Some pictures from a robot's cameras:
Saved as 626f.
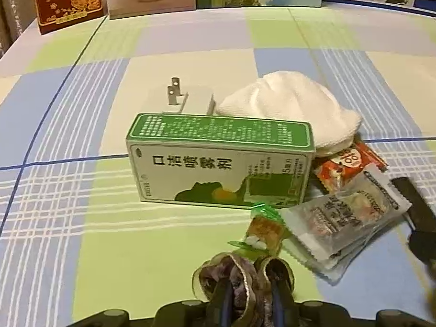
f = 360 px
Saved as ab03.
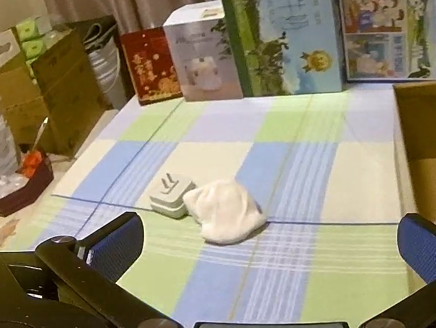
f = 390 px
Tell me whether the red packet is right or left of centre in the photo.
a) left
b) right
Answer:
a)
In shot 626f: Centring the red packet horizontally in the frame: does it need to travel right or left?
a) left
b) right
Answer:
a)
